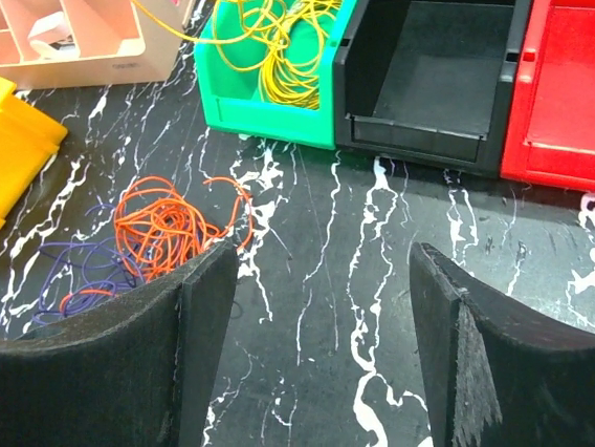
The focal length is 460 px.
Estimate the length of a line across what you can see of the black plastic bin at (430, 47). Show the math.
Real span ~ 11.6 cm
Edges: (348, 27), (517, 61)
Apparent span = sqrt((517 - 348)**2 + (61 - 27)**2) = 172 px
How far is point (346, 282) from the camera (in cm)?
33.4
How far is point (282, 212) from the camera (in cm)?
37.1
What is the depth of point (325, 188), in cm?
36.9
